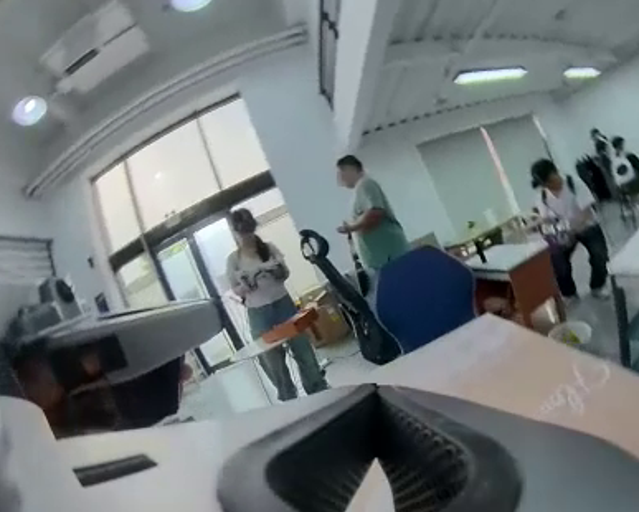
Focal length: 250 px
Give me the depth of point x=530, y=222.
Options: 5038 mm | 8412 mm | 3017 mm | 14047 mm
3017 mm
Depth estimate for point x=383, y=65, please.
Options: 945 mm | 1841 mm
1841 mm
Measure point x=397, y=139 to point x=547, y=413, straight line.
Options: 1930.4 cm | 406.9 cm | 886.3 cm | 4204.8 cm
406.9 cm
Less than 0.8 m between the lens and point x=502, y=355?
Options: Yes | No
Yes
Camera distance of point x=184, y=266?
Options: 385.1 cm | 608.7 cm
385.1 cm
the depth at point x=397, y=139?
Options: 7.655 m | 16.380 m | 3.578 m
3.578 m
